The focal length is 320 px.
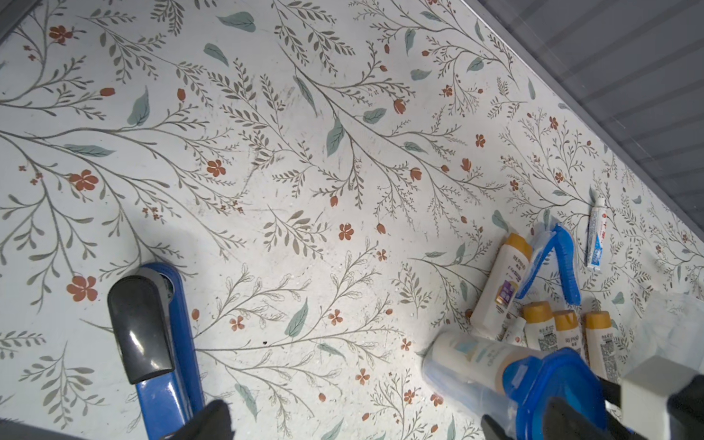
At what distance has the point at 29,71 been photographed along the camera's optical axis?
261mm

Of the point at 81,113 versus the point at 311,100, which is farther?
the point at 311,100

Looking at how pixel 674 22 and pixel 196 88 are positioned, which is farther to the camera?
pixel 674 22

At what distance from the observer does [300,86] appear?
32.6 centimetres

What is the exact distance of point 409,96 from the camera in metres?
0.367

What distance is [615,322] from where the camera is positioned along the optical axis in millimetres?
440

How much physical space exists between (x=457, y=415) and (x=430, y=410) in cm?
3.7

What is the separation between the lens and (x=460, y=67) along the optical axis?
0.398 m

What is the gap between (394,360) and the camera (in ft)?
1.055

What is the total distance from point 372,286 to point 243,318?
123mm

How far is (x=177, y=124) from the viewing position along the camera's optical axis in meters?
0.287

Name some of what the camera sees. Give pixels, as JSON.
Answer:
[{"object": "cream bottle", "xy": [462, 352]}]

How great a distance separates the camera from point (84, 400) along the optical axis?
0.244 metres

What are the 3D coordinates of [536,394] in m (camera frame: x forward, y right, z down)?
(0.192, 0.120, 0.106)

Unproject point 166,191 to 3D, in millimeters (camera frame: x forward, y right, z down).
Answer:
(278, -150, -21)

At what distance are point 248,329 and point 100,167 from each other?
164mm

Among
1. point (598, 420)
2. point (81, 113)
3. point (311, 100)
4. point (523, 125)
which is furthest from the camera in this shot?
point (523, 125)

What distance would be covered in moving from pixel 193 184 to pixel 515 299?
0.374 meters
